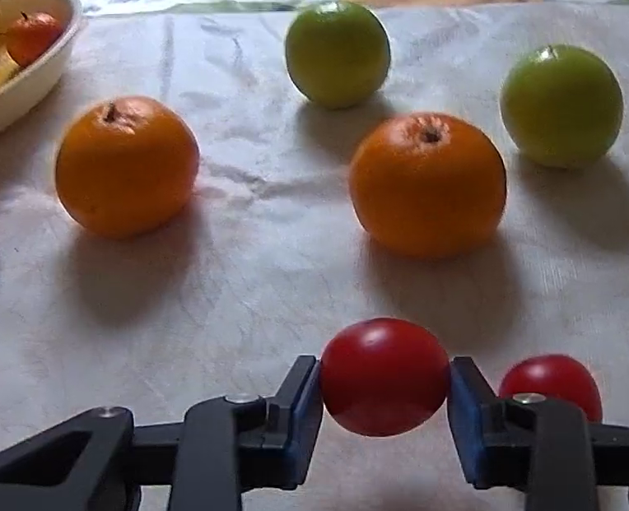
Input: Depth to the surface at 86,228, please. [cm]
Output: 24.0 cm or so.
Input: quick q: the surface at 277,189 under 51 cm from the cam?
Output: yep
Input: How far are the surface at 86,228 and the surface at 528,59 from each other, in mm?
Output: I get 200 mm.
